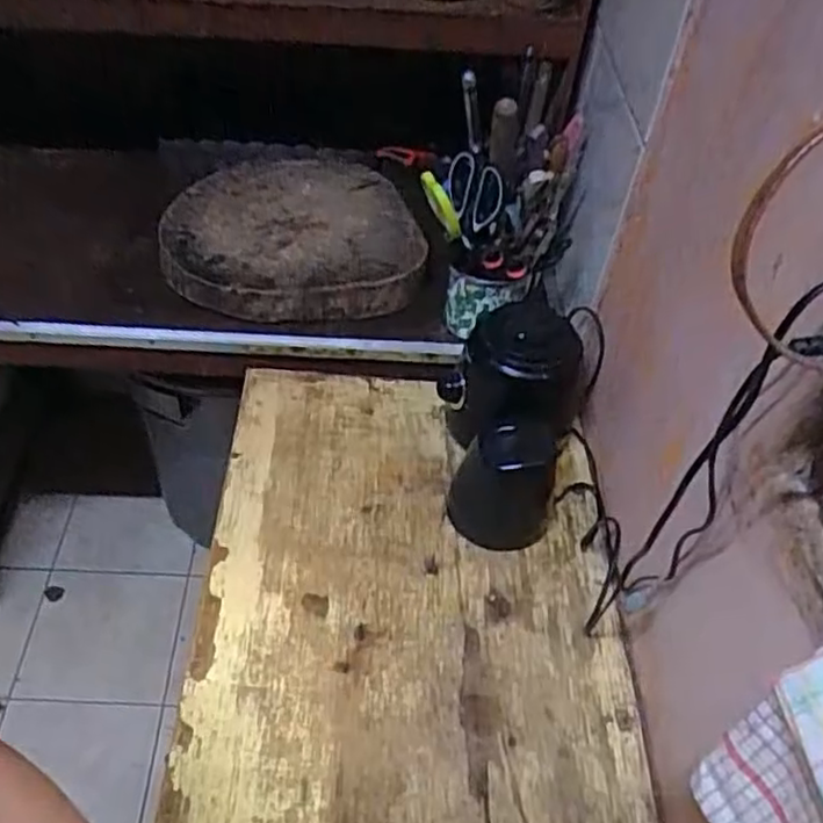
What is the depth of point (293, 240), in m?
1.153
